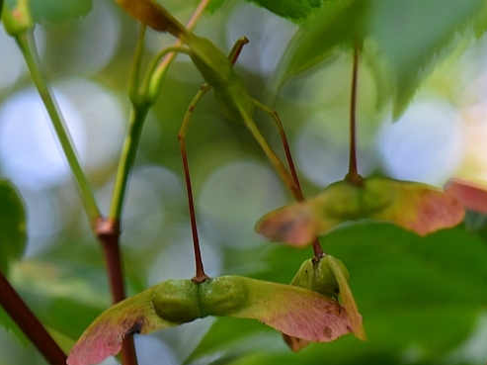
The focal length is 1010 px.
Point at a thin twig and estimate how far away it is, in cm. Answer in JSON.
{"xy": [42, 340], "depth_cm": 14.2}
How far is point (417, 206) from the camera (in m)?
0.137
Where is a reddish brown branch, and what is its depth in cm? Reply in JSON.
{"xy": [127, 348], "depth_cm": 17.4}
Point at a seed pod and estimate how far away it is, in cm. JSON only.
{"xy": [222, 295], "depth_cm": 13.5}
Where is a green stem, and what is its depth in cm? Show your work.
Pixel: (58, 124)
Opposite edges: (21, 35), (96, 217)
Apparent span = √((96 − 21)² + (217 − 35)²) = 197 px
Actual span ≈ 3.5 cm
Distance = focal length × actual span / apparent span = 1010 × 3.5 / 197 = 17.9 cm
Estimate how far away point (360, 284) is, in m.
0.211
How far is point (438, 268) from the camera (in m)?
0.213
